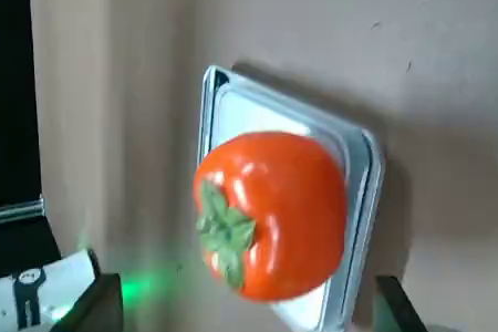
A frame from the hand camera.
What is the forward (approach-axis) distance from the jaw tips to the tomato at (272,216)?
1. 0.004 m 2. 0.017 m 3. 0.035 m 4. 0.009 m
3

